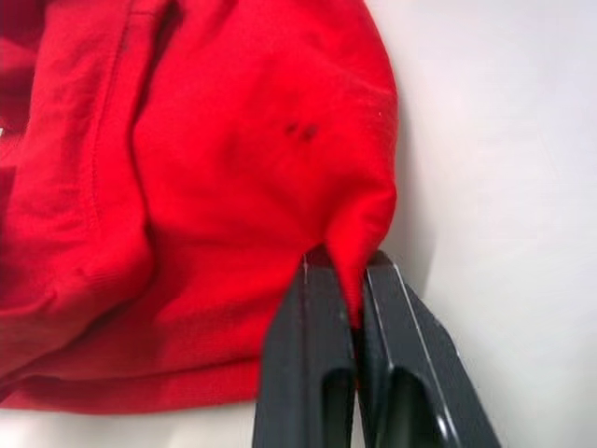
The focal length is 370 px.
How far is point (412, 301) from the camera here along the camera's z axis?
0.220 feet

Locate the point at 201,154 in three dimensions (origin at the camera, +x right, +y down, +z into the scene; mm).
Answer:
(-30, -21, 114)

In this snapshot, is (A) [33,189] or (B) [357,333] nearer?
(B) [357,333]

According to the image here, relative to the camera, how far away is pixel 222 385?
10.0cm

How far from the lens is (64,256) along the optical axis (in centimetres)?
11.4

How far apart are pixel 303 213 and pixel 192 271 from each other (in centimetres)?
3.7

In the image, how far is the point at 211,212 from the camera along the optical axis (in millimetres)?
111

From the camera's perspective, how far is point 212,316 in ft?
0.328

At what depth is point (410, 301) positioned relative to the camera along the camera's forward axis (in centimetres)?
6.7

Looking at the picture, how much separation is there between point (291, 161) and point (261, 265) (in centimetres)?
3.0

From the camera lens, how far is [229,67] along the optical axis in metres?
0.119

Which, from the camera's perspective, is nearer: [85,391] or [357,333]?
[357,333]

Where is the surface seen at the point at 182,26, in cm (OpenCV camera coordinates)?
(-4.3, -7.3, 13.5)

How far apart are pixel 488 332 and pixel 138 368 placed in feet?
0.308

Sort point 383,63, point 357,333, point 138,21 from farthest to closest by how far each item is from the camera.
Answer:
point 138,21 > point 383,63 > point 357,333

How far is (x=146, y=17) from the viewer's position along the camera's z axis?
5.42 inches

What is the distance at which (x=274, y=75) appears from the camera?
4.30 inches

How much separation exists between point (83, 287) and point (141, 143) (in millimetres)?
53

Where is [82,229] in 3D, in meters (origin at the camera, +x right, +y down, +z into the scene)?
(-0.069, 0.002, 0.116)

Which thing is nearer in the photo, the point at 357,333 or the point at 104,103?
the point at 357,333

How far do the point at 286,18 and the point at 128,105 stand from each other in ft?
0.208

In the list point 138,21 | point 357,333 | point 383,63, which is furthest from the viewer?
point 138,21

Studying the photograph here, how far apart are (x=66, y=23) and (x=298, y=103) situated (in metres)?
0.102
